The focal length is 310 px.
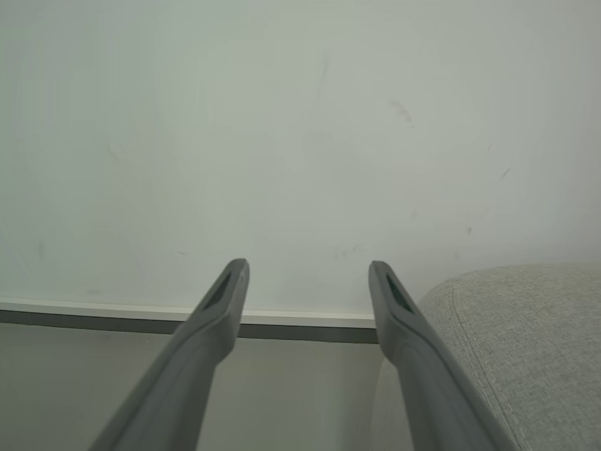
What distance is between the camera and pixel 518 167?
43.1 cm

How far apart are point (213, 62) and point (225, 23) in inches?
1.86

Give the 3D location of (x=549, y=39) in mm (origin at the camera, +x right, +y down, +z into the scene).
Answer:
(299, -224, 362)

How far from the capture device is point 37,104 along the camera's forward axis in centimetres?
45.6

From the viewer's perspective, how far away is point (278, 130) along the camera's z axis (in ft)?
1.450

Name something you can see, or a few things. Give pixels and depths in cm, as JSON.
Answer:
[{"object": "grey floor", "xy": [25, 389], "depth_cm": 51.0}, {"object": "white baseboard", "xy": [69, 308], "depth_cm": 61.4}, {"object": "pale wall", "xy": [288, 125], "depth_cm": 43.8}, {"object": "seat", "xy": [570, 344], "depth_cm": 16.3}]

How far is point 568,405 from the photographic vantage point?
0.137 metres

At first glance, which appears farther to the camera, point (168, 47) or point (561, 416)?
point (168, 47)

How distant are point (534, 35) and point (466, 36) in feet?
0.270

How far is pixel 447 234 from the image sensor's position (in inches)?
19.16

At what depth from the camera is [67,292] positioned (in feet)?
2.007

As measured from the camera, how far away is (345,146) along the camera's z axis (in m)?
0.443

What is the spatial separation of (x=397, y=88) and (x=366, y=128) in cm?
6.1

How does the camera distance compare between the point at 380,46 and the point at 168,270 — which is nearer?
the point at 380,46

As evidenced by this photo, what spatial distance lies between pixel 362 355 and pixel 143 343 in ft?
1.421

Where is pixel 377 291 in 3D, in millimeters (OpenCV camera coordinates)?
(25, 21, 98)

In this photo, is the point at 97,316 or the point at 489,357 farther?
the point at 97,316

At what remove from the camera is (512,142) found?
0.417 meters
